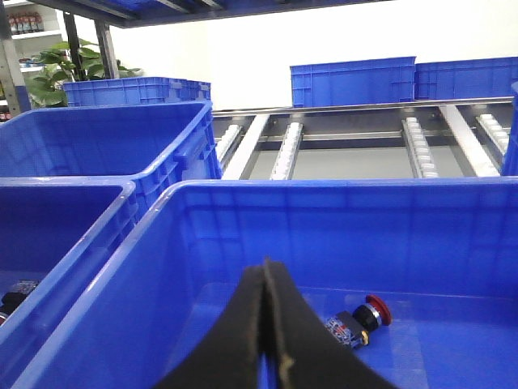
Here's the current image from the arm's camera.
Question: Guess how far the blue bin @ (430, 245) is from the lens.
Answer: 18.2 in.

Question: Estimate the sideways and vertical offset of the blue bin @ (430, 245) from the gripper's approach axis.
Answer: Right: 7.7 in, down: 6.1 in.

